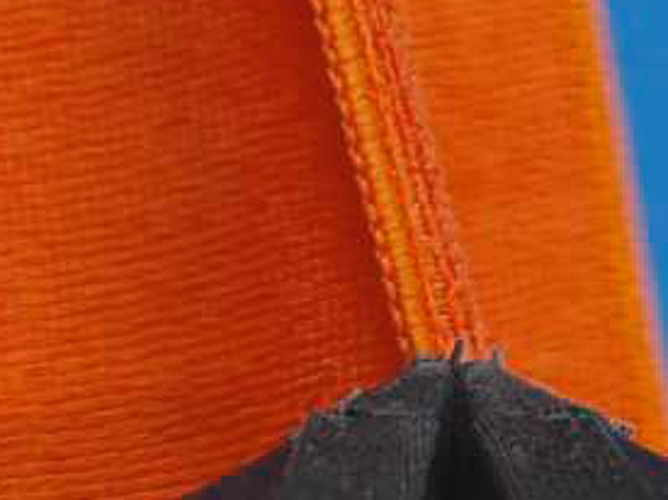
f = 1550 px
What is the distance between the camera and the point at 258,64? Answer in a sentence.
The depth is 21 cm.
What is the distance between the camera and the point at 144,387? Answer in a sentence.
The depth is 20 cm.
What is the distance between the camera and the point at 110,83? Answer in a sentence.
The depth is 21 cm.
